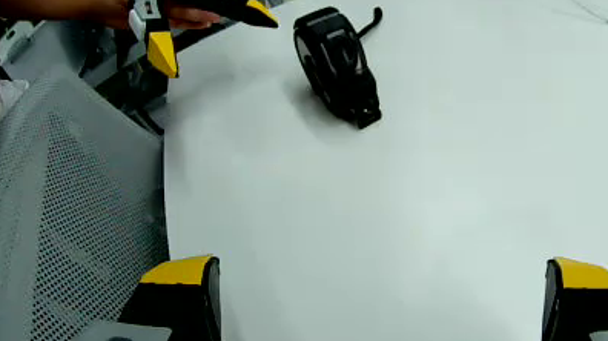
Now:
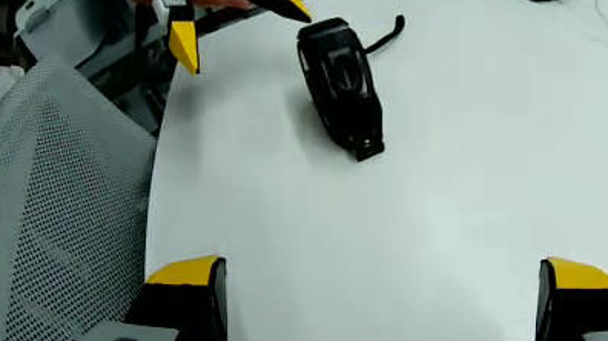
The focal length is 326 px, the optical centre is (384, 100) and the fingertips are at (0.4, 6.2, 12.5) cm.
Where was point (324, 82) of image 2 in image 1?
[324, 61]
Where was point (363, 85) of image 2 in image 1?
[358, 62]
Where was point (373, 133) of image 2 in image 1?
[370, 102]
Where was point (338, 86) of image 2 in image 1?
[338, 63]
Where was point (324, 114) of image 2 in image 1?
[325, 92]
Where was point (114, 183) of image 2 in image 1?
[127, 185]
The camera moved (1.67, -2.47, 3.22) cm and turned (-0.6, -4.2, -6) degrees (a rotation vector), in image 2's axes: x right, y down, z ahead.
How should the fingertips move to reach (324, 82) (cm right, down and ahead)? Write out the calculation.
In image 1: (324, 61)
Lens distortion: small
With the camera's turn undone = (324, 61) rotated by (0.6, 4.2, 6) degrees = (353, 53)
Shift in x = 353 − 324 = 29 px
Pixels from centre = 353 − 384 = -31 px
Depth = (focal length × move right − pixels from centre × move ahead) / shift = (326 × 1.67 − (-31) × 3.22) / 29 = (544.42 − (-99.82)) / 29 = 644.24 / 29 = 22.2 cm
Right of the camera = (x − centre x) × depth / focal length = (324 − 384) × 22.2 / 326 = -4.1 cm
Down from the camera = (y − centre y) × depth / focal length = (82 − 100) × 22.2 / 326 = -1.2 cm
From the fingertips = (right, down, depth) − fingertips = (-4.1, -1.2, 22.2) − (0.4, 6.2, 12.5) = (-4.5, -7.4, 9.7) cm
Would closing now pinch that exact spot? no
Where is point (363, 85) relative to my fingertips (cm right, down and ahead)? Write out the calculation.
In image 1: (358, 62)
Lens distortion: small
With the camera's turn undone = (358, 62) rotated by (0.6, 4.2, 6) degrees = (386, 57)
Shift in y = 57 − 85 = -28 px
Pixels from centre = 57 − 100 = -43 px
Depth = (focal length × move down − pixels from centre × move ahead) / shift = (326 × (-2.47) − (-43) × 3.22) / (-28) = (-805.22 − (-138.46)) / (-28) = -666.76 / (-28) = 23.8 cm
Right of the camera = (x − centre x) × depth / focal length = (363 − 384) × 23.8 / 326 = -1.5 cm
Down from the camera = (y − centre y) × depth / focal length = (85 − 100) × 23.8 / 326 = -1.1 cm
From the fingertips = (right, down, depth) − fingertips = (-1.5, -1.1, 23.8) − (0.4, 6.2, 12.5) = (-1.9, -7.3, 11.3) cm
Would closing now pinch that exact spot? no
